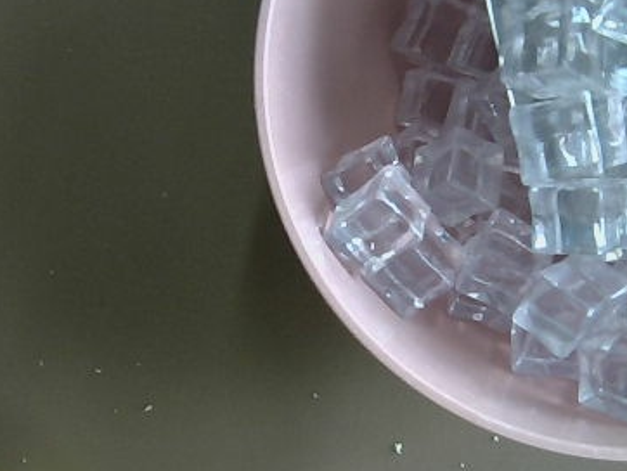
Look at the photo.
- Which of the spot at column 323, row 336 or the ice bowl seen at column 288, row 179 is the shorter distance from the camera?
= ice bowl seen at column 288, row 179
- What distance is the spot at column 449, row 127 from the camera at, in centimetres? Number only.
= 27.0
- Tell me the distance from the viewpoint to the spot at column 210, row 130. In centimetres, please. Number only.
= 31.6
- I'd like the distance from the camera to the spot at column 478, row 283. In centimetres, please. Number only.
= 25.5
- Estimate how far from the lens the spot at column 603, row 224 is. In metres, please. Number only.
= 0.221
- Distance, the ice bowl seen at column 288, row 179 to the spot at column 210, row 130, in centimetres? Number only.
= 10.3
